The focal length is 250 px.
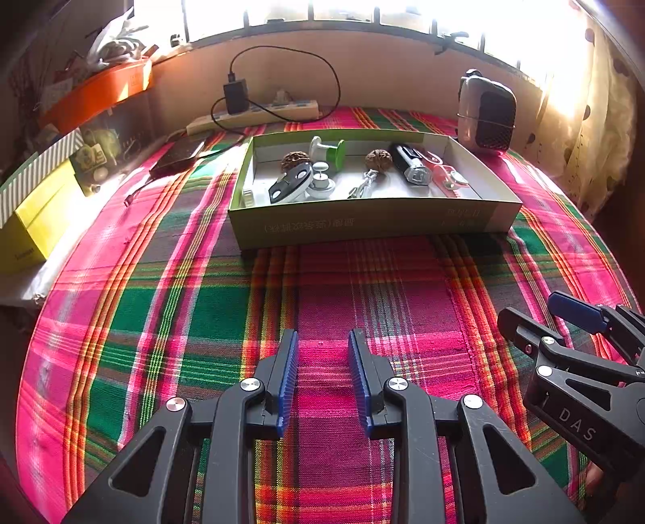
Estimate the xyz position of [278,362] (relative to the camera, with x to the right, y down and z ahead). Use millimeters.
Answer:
(-17, 35, 92)

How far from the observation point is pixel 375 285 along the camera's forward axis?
5.95 inches

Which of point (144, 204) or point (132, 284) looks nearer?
point (132, 284)

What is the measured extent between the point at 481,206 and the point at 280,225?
152 mm

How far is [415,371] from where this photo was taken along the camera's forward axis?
0.12m

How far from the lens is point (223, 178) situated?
0.24 m

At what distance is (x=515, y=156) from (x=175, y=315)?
1.951ft

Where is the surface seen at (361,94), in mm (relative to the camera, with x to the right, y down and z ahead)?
(87, -403, 449)

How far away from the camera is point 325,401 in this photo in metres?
0.11

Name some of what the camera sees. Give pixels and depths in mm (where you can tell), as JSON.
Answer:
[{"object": "black torch", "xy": [409, 165], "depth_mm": 217}, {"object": "pink clip", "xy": [444, 173], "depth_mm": 212}, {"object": "shallow green cardboard box", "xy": [363, 226], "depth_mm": 166}, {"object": "orange tray", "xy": [97, 93]}, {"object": "dark phone", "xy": [179, 155], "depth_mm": 280}, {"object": "white knob", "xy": [323, 181], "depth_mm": 194}]

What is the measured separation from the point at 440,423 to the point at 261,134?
1.349 ft

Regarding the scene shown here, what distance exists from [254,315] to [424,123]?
19.21 inches

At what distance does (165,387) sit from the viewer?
4.25 inches

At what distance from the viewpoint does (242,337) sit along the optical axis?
13.0cm

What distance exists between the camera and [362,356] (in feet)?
0.31

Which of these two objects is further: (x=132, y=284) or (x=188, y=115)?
(x=188, y=115)

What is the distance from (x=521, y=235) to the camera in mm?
184

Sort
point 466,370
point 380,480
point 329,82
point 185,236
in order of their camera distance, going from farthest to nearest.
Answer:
point 329,82
point 185,236
point 466,370
point 380,480
